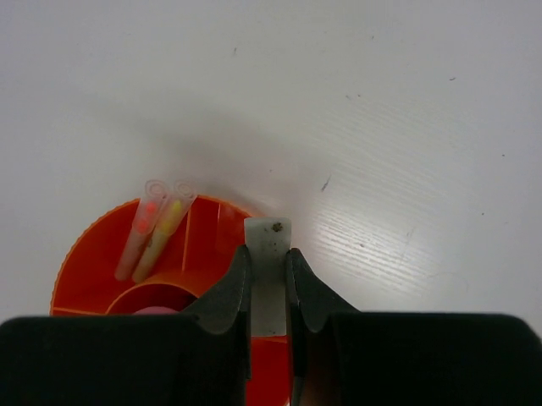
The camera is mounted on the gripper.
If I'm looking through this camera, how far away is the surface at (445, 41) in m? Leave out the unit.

0.268

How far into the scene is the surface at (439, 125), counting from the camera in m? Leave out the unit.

0.268

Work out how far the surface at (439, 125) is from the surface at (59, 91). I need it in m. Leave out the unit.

0.321

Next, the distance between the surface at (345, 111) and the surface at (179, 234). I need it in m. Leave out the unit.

0.165

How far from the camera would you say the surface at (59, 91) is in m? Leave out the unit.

0.284

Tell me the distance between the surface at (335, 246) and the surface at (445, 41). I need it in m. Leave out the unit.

0.190

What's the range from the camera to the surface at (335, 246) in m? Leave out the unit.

0.272

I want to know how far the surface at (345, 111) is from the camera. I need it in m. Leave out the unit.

0.272

